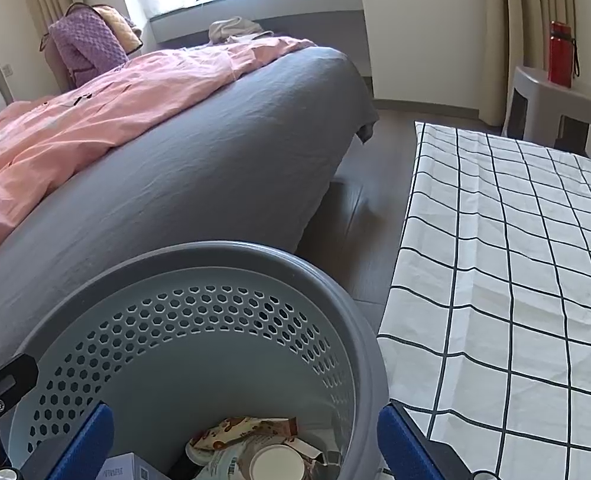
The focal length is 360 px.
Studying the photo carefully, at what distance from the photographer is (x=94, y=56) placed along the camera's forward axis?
1.42m

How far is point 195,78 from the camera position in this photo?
1.976 ft

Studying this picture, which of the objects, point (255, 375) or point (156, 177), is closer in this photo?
point (255, 375)

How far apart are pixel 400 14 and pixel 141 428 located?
1.97 m

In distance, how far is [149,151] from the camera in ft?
1.43

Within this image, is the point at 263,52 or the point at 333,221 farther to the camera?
the point at 333,221

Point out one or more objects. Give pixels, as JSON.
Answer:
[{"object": "red bottle", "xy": [559, 54]}, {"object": "white cloth", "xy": [559, 290]}]

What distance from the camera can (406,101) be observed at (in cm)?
183.5

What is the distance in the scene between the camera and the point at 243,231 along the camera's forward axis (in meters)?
0.50

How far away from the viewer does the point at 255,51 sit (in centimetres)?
79.7

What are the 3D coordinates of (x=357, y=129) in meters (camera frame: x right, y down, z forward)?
(0.194, -0.343, 1.076)

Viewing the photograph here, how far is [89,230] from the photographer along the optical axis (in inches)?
12.59

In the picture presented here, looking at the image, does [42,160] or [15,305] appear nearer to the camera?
[15,305]

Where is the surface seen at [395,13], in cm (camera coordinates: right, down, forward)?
(53.8, -116.9, 154.3)

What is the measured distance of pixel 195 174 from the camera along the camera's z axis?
16.71 inches

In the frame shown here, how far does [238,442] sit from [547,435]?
32.0cm

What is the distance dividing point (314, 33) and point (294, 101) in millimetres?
1691

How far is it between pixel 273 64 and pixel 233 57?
0.307 feet
